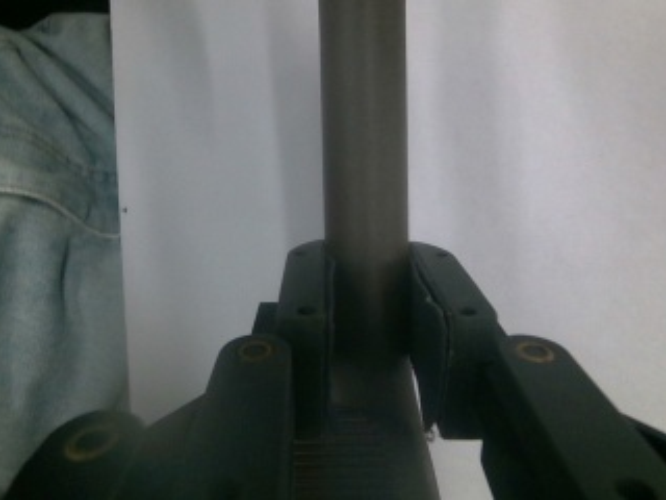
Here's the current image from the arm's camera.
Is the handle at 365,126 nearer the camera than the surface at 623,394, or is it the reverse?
handle at 365,126
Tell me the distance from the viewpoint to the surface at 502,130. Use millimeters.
168
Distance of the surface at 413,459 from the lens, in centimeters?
7.6
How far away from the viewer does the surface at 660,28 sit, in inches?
6.6
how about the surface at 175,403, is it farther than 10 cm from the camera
yes
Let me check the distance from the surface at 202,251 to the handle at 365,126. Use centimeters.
10.8
